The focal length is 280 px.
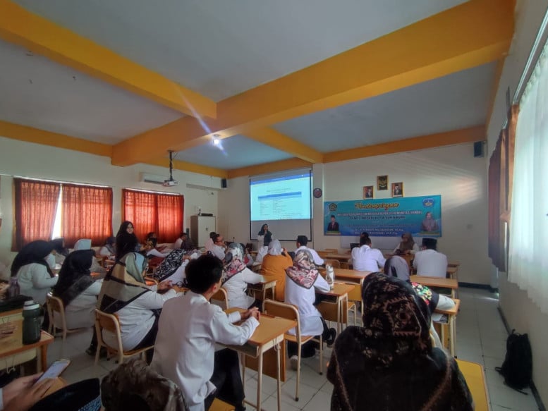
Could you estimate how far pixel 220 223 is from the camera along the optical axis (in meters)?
10.1

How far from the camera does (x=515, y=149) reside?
231 cm

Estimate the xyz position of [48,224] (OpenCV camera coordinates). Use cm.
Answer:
(-464, 39, 589)

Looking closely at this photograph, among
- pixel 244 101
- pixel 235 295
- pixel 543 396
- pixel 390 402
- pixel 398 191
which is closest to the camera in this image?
pixel 390 402

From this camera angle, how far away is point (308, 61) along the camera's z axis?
3266 mm

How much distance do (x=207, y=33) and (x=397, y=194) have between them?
5463mm

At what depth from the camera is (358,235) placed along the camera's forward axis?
283 inches

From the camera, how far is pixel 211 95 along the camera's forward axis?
163 inches

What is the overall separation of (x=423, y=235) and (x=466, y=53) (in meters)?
4.62

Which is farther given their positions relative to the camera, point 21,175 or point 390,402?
point 21,175

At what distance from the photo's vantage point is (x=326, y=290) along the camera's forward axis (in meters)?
2.97

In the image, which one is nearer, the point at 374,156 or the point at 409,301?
the point at 409,301

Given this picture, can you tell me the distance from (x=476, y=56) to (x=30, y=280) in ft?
17.5

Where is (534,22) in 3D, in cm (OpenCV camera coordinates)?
(171, -120, 178)

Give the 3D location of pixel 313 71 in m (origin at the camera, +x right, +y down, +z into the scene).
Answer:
(0.48, -1.61, 3.34)

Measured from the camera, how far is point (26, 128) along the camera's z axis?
547 cm

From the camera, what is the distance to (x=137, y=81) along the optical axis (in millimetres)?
3331

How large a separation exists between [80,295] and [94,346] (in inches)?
23.1

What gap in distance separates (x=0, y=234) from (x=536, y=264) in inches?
299

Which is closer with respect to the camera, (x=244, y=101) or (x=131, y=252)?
(x=131, y=252)

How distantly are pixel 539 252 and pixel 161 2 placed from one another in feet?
10.9

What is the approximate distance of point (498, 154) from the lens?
3037 mm

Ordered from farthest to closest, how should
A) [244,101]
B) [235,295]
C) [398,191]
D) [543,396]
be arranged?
[398,191]
[244,101]
[235,295]
[543,396]
